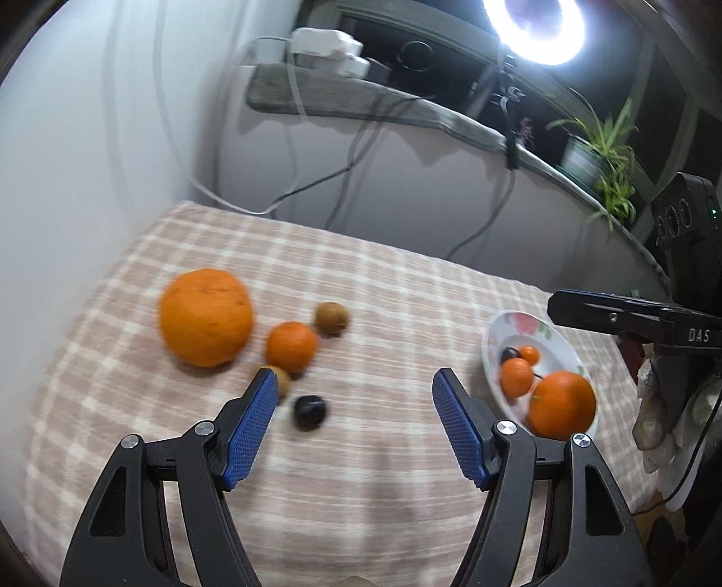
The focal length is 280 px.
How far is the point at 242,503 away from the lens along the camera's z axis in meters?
0.123

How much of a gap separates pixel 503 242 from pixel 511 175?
152mm

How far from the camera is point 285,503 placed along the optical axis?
131 mm

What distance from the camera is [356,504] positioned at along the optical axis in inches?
5.56

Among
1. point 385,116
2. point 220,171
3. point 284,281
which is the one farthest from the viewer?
point 220,171

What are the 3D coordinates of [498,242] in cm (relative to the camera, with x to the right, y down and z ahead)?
(29.9, -12.3, 52.4)

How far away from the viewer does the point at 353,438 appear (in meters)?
0.176

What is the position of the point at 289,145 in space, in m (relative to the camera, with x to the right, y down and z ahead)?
(-0.112, -0.257, 0.399)

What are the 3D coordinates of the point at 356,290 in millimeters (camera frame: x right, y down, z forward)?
(0, -11, 281)

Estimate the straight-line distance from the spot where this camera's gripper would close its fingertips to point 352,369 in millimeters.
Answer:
90

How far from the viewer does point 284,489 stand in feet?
0.452

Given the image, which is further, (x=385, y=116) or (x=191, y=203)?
(x=385, y=116)

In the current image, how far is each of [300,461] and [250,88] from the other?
475 millimetres

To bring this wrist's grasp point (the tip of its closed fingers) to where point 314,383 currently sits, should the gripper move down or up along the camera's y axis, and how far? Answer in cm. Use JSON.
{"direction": "down", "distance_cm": 2.7}

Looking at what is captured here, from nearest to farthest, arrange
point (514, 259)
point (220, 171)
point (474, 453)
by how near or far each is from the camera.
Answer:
point (474, 453) < point (220, 171) < point (514, 259)

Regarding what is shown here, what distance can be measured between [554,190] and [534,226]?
0.310 ft

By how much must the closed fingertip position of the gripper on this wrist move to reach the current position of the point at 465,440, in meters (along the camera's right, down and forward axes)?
(0.035, 0.010, -0.054)

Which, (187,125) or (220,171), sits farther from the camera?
(220,171)

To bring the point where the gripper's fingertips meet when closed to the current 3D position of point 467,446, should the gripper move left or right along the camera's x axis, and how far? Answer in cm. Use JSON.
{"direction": "right", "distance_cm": 3.5}

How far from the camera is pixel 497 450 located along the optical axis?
67 mm

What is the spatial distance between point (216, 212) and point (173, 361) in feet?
0.701

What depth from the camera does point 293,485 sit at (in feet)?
0.463

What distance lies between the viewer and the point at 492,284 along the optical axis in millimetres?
373

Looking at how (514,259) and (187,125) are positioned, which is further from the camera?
(514,259)

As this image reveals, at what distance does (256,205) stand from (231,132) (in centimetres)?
15.0

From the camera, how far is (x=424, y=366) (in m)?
0.238

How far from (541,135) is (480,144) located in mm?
279
